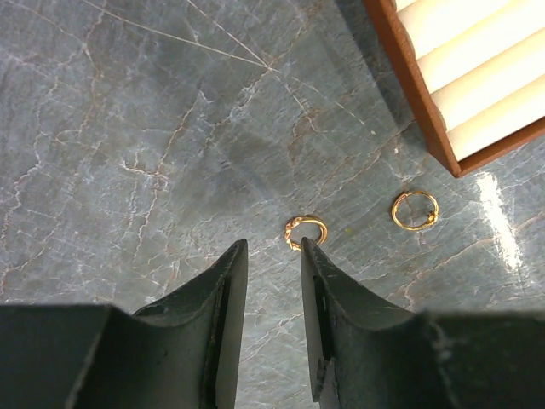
Pick the nearer of point (243, 283) and point (287, 188).
point (243, 283)
What's the distance between point (243, 283) and point (287, 188) (centimeters)?
5
Which of these two is further from the camera: point (390, 122), point (183, 381)?
point (390, 122)
Looking at this photo, what's the depth of point (380, 132) (centimeters)?
14
Quick one: depth of point (86, 363) (centimeters)?
3
please estimate depth for point (60, 180)
Measure in centimeters.
15
